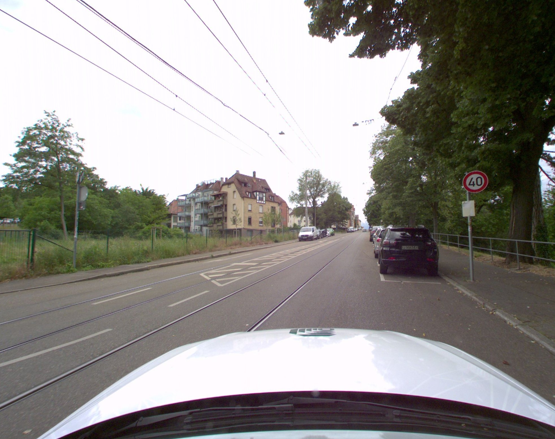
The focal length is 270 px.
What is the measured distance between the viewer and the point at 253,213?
66.4 m

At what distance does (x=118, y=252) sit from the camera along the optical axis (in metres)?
13.6

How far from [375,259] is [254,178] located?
201 feet

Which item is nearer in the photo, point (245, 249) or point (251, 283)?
point (251, 283)

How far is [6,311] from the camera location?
6.19 meters

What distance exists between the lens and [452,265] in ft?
31.5

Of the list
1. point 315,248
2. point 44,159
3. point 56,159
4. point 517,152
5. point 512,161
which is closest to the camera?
point 512,161

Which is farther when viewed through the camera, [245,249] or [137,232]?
[137,232]

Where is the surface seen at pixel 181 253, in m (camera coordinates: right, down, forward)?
(-5.45, 1.93, 16.65)

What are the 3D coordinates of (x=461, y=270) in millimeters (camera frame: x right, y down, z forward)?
(6041, 1671, 8353)

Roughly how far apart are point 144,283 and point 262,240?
65.7 ft

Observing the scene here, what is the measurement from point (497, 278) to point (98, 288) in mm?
11060

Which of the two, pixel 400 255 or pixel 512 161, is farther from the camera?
pixel 512 161

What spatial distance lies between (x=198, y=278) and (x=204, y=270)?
1.81 meters

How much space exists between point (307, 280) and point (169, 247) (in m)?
10.9

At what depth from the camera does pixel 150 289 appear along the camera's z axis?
765 cm

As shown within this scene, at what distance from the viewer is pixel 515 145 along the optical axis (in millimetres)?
8594

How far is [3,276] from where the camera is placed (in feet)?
30.7

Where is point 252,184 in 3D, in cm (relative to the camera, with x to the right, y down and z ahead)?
(-580, -874, 7110)

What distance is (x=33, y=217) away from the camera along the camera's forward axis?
4664 cm

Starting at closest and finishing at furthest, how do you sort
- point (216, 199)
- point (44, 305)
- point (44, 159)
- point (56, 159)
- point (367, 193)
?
1. point (44, 305)
2. point (367, 193)
3. point (56, 159)
4. point (44, 159)
5. point (216, 199)

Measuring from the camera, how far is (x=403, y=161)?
2016 centimetres

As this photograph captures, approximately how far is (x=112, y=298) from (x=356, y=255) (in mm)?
11385
